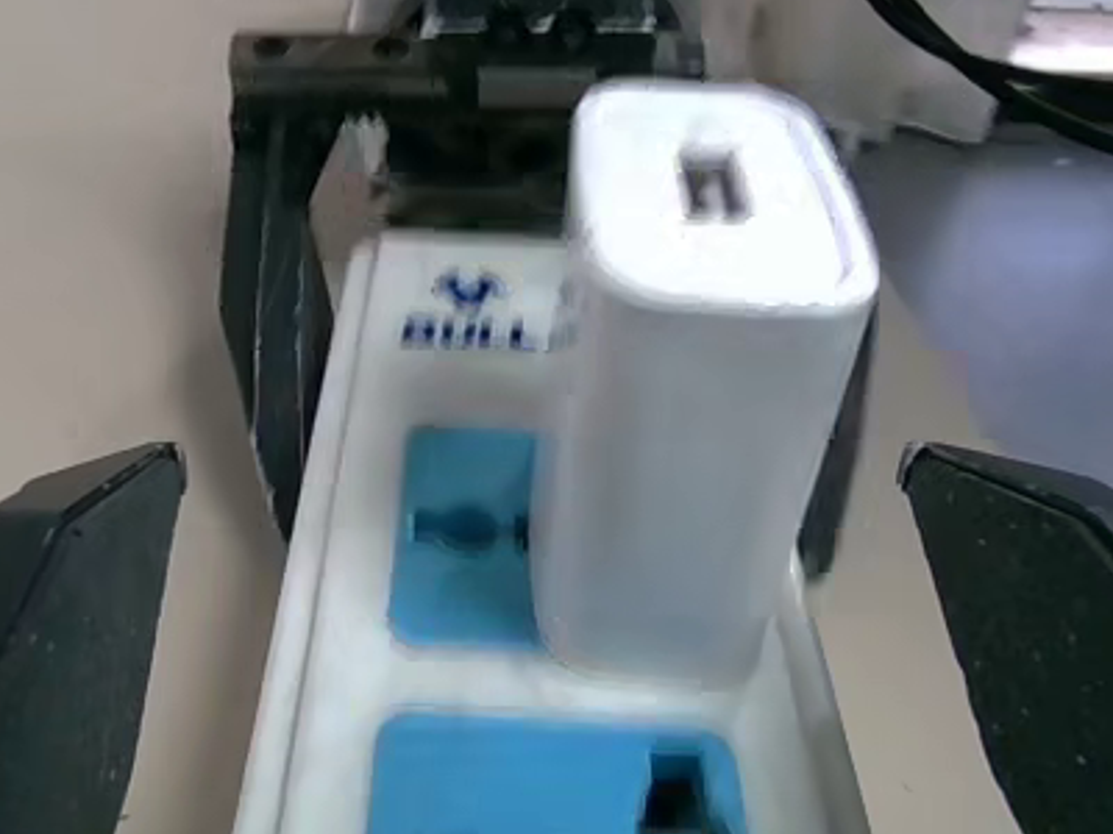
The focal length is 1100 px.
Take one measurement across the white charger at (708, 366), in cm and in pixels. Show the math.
True size ≈ 6.2 cm
Opposite edges: (675, 676), (738, 87)
Size in pixels = √((738 − 675)² + (676 − 87)²) = 592 px
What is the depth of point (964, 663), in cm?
9.3
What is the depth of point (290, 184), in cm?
18.1
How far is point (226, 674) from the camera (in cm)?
15.0
